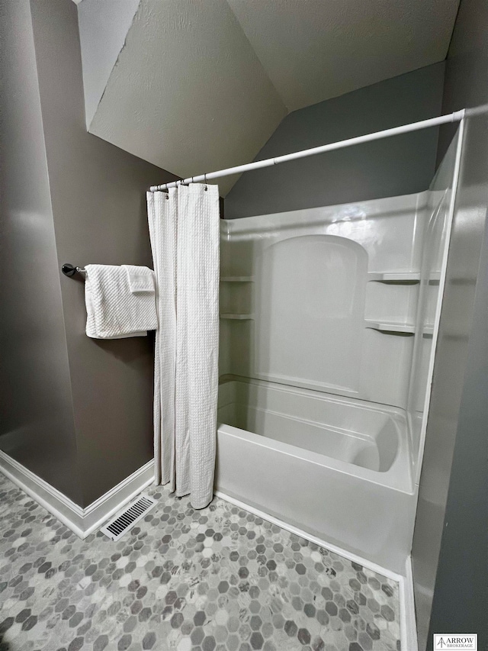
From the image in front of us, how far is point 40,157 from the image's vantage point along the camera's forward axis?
3.38 ft

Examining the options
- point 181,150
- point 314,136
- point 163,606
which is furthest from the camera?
point 314,136

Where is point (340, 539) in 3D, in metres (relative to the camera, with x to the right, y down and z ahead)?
(0.46, 1.02, 1.18)

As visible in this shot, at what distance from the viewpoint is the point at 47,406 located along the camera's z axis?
1304 millimetres

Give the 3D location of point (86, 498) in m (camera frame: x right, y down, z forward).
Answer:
(-0.81, 0.89, 1.28)

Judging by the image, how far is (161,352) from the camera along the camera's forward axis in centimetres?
142

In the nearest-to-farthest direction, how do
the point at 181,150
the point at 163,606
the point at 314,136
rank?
the point at 163,606
the point at 181,150
the point at 314,136

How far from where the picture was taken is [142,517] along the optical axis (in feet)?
4.47

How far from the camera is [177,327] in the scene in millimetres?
1367

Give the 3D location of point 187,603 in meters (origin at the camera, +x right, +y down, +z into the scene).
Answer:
(-0.23, 1.11, 0.99)

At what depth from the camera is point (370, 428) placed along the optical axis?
1.68 m

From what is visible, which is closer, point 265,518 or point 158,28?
point 158,28

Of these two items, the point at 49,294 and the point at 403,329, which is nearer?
the point at 49,294

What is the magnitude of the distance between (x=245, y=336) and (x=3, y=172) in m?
1.73

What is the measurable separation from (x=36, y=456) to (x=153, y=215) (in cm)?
155

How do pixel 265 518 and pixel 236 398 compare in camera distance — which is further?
pixel 236 398

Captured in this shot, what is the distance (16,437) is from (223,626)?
1545 millimetres

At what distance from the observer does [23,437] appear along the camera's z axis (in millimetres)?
1504

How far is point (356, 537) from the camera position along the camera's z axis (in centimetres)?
114

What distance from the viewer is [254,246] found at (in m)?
2.02

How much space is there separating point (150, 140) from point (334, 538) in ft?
7.37

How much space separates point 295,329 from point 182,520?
1411 millimetres

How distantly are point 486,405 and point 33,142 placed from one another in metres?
1.76
